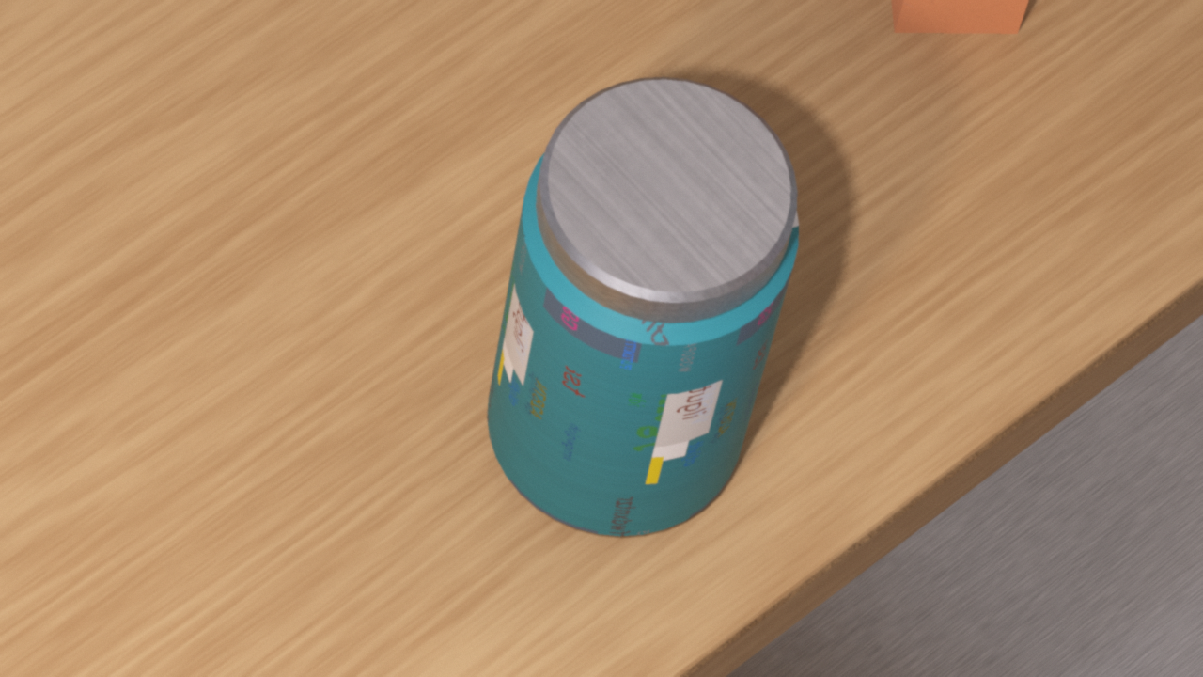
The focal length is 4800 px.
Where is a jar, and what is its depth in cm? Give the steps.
Pixel: (642, 305)
Edges: (510, 273), (772, 339)
Size in the image = √((772 − 510)² + (339 − 273)²) = 270 px
Physical size ≈ 7.1 cm
Distance from the camera = focal length × physical size ÷ size in the image = 4800 × 7.1 ÷ 270 = 126.2 cm
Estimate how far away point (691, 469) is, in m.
1.311
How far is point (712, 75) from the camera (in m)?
1.419
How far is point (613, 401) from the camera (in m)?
1.268
